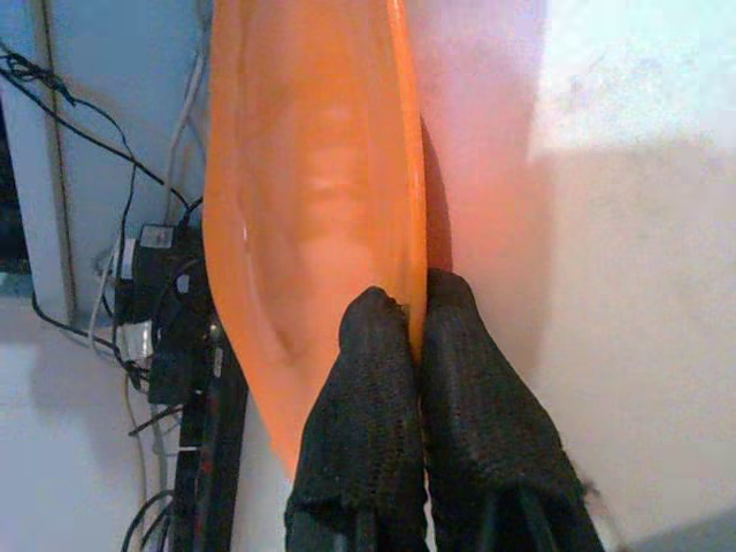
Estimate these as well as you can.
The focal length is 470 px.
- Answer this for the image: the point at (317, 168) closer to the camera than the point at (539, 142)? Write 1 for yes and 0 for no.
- 0
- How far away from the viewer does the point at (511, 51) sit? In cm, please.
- About 10 cm.
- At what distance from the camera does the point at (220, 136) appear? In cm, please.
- About 24 cm.
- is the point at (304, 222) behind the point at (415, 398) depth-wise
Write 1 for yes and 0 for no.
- 1
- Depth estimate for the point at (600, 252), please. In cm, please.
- About 8 cm.
